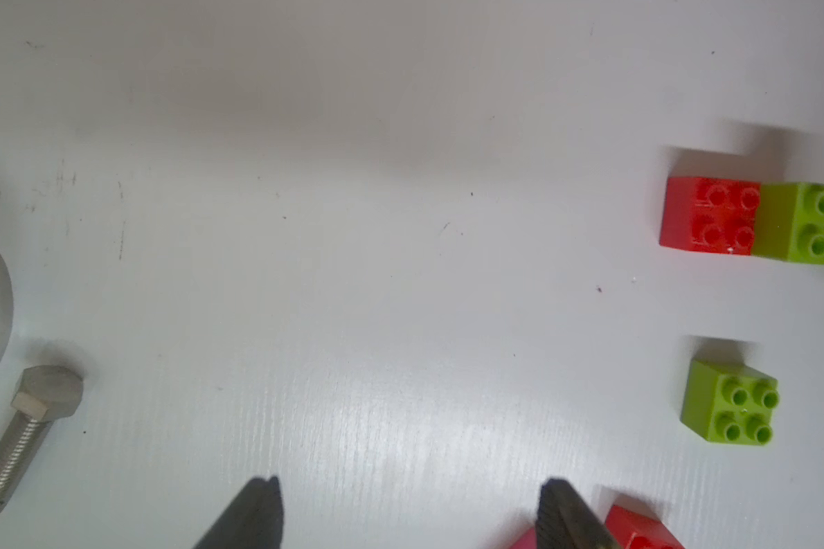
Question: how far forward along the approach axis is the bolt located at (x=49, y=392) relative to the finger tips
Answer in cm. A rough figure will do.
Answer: 8 cm

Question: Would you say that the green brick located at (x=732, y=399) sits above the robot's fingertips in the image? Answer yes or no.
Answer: Yes

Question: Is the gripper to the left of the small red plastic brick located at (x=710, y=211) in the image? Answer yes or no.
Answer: Yes

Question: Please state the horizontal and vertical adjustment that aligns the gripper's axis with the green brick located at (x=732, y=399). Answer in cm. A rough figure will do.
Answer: 15 cm right, then 7 cm down

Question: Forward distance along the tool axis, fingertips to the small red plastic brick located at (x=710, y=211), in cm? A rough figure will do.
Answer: 13 cm

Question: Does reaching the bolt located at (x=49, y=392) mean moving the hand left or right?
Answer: Left

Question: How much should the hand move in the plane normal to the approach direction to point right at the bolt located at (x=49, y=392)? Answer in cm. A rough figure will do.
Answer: 14 cm left, then 5 cm down

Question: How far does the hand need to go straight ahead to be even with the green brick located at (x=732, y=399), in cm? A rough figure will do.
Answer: 10 cm

